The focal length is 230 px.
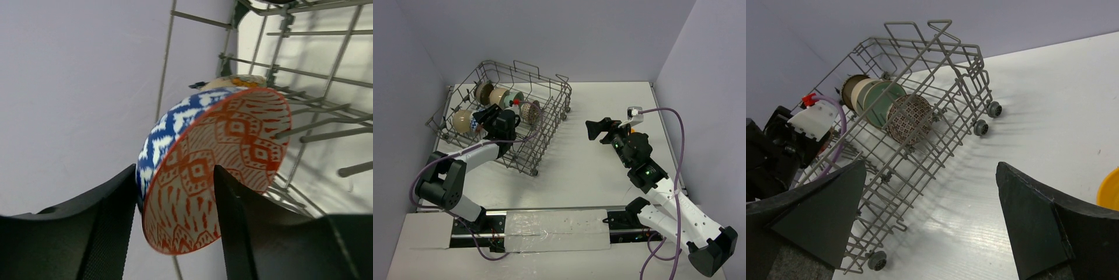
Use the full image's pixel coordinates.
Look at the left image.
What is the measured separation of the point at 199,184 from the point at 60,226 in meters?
0.123

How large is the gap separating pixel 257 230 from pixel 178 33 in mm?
461

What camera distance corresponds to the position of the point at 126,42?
422 mm

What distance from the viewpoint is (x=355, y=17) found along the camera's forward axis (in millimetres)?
190

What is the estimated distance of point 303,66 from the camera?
0.283 meters

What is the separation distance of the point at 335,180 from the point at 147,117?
312 mm

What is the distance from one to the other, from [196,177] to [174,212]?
0.098 feet

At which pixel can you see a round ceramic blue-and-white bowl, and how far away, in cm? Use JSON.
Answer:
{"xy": [233, 134], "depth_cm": 17.0}

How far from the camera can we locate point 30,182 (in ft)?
1.206

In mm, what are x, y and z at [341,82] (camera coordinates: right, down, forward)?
(152, -58, 220)

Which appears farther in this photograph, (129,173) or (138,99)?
(138,99)

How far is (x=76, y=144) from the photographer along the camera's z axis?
1.281 feet

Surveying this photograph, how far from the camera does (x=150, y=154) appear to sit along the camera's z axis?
112 millimetres

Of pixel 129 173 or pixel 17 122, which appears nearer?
pixel 129 173

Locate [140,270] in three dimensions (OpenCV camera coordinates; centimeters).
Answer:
(-8.4, 24.2, 42.5)

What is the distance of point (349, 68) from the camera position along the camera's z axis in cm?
21.6

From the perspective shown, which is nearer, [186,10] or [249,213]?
[249,213]

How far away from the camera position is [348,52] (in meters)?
0.218
